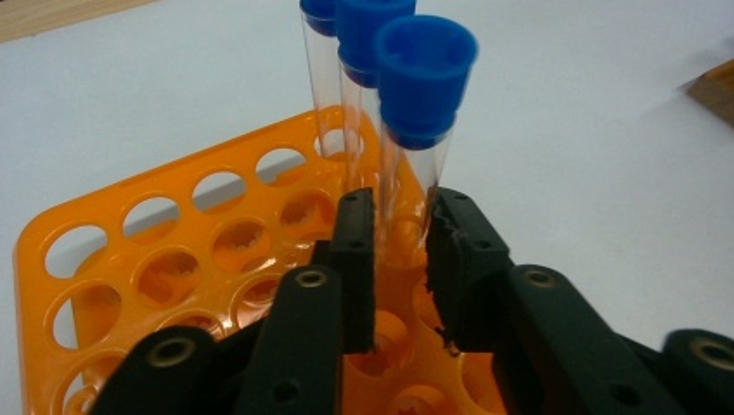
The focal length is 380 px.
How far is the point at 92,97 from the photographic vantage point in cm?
21.5

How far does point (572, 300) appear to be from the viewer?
64 millimetres

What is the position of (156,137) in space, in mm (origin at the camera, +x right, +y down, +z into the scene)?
(-113, -38, 201)

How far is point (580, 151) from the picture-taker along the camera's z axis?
0.655ft

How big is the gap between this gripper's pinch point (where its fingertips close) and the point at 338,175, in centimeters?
3.2

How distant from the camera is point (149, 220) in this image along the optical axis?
0.567 ft

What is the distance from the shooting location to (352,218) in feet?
0.271

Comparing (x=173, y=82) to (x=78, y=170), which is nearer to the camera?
(x=78, y=170)

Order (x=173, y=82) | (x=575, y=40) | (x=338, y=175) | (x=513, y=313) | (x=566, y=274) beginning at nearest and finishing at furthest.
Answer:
1. (x=513, y=313)
2. (x=338, y=175)
3. (x=566, y=274)
4. (x=173, y=82)
5. (x=575, y=40)

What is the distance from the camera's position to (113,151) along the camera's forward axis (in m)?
0.195

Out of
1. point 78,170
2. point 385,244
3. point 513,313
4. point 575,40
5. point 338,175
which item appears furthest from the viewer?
point 575,40

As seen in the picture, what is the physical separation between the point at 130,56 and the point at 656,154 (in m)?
0.313

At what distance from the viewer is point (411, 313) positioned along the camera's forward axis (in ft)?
0.303

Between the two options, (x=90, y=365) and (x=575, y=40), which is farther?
(x=575, y=40)

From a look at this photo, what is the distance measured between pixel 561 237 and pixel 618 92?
0.115m

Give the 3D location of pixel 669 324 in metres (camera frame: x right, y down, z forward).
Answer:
(0.124, 0.048, 0.153)

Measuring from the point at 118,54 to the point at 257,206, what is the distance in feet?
0.629

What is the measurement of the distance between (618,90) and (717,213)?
0.288ft

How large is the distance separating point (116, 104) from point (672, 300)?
0.295m

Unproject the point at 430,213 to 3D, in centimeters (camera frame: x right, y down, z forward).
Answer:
(1.4, 0.1, 8.5)

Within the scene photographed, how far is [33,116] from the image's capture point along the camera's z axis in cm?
20.7

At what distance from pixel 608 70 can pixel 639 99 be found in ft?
0.092

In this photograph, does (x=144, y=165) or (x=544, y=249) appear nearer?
(x=544, y=249)

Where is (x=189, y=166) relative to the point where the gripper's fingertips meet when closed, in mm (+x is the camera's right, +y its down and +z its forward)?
(-71, -22, 16)

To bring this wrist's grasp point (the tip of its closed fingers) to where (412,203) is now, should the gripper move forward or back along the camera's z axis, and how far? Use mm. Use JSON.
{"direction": "back", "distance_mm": 34}

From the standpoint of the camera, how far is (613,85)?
0.746ft

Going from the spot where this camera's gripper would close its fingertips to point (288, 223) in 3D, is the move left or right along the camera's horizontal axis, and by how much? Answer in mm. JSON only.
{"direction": "left", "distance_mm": 35}
